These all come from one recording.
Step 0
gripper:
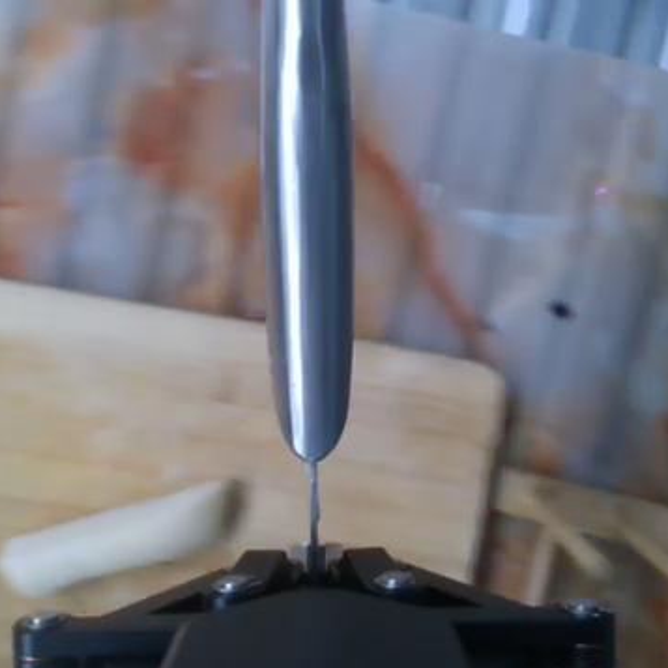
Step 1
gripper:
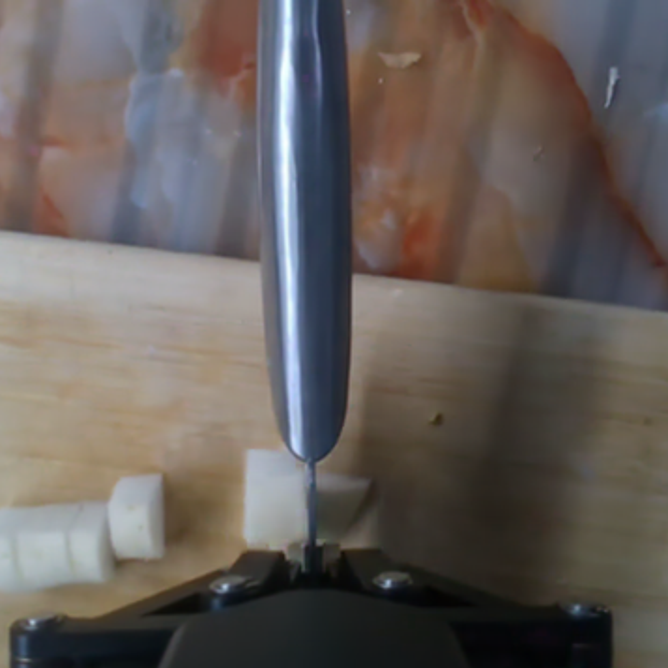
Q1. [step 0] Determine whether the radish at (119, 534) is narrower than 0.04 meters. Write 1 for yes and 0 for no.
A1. 1

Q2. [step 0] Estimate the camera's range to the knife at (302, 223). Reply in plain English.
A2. The distance between the lens and the knife at (302, 223) is 0.148 meters.

